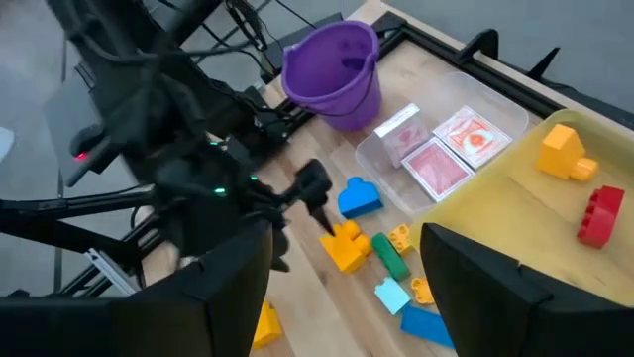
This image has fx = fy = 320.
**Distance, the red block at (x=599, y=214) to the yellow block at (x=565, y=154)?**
around 76 millimeters

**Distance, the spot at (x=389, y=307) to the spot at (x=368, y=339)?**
around 54 millimeters

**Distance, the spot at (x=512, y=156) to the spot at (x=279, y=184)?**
around 385 millimeters

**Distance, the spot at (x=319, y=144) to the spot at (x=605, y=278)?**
around 449 millimeters

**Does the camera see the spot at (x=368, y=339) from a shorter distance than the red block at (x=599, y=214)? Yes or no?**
no

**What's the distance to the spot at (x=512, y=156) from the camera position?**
around 399 millimeters

